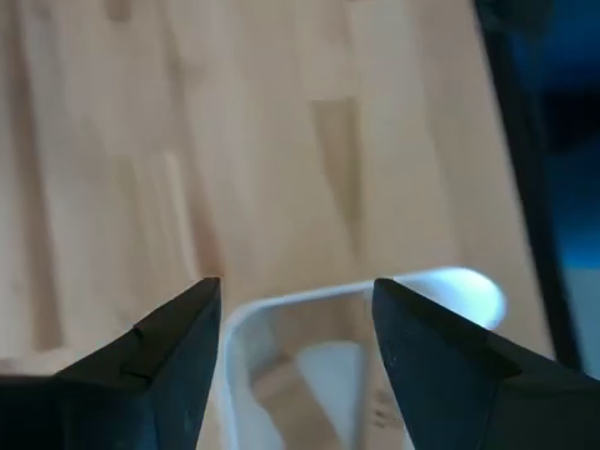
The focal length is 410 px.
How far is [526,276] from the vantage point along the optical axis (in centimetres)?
29.9

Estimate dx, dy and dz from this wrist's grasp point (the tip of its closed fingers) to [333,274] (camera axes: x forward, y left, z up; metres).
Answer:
(0.166, -0.021, -0.013)

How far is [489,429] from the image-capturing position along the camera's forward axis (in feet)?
0.213

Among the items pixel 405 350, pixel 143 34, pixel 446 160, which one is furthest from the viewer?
pixel 446 160

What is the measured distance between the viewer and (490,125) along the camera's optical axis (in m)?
0.302

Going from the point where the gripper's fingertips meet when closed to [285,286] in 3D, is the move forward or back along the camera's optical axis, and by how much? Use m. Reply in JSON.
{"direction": "forward", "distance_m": 0.160}

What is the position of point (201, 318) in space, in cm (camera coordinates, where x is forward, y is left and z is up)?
(7.9, 2.0, -1.9)

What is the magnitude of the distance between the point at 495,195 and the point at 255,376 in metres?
0.209

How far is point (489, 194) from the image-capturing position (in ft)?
0.979

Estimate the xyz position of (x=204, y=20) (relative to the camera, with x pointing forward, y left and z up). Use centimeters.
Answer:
(27.4, 6.6, 14.1)

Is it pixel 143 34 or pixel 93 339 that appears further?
pixel 143 34

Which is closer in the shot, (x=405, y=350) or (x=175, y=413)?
(x=175, y=413)

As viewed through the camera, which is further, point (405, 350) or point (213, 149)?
point (213, 149)

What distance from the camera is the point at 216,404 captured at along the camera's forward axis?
256mm

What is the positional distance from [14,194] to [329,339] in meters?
0.225

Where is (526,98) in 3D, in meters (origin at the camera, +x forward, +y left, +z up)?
(0.306, -0.163, 0.092)

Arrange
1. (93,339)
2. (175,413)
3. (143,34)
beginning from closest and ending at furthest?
1. (175,413)
2. (93,339)
3. (143,34)

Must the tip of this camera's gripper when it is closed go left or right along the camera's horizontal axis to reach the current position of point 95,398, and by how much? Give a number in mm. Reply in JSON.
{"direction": "left", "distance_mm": 21}

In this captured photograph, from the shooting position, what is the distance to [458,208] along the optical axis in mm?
294

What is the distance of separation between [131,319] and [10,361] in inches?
3.07

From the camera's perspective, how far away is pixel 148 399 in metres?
0.052

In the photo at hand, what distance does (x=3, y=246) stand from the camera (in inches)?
9.42

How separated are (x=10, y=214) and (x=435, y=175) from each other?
0.933 feet

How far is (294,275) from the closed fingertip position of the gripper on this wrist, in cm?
16.2

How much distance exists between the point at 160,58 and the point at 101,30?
4.3 cm

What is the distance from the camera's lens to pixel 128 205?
25.5cm

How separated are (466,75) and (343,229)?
0.145m
